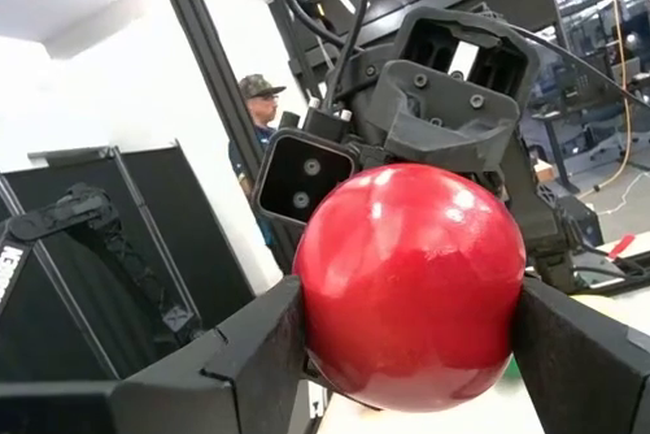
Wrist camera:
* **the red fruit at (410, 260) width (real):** 5.3 centimeters
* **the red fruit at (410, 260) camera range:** 8.8 centimeters
